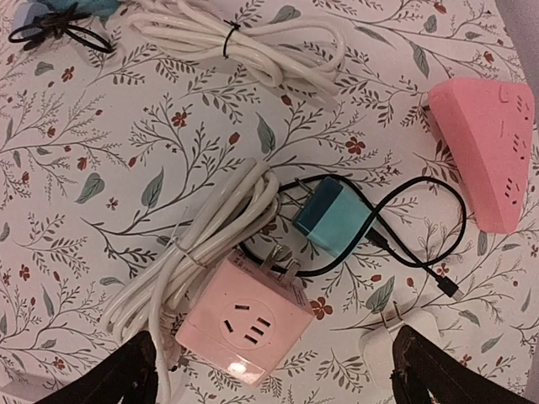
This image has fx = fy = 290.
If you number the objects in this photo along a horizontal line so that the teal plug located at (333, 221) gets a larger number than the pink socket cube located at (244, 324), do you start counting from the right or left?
left
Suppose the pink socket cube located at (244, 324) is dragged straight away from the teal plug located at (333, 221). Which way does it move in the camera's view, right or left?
left
